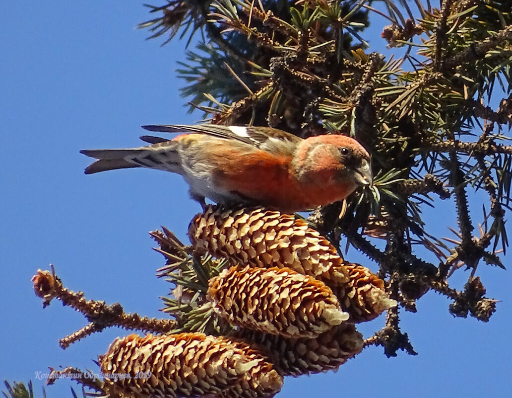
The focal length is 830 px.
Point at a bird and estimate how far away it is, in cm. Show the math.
Location: (250, 165)
Edges: (82, 150), (370, 173)
Size in pixels = √((370 - 82)² + (173 - 150)²) = 289 px
Physical size ≈ 15.5 cm
Distance = focal length · physical size / size in pixels = 830 · 15.5 / 289 = 44.5 cm
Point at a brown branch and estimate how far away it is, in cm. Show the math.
Location: (93, 310)
Edges: (33, 288), (169, 331)
Size in pixels = √((169 - 33)² + (331 - 288)²) = 143 px
Physical size ≈ 6.6 cm
Distance = focal length · physical size / size in pixels = 830 · 6.6 / 143 = 38.3 cm
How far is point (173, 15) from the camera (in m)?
0.55
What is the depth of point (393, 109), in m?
0.44
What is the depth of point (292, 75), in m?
0.44
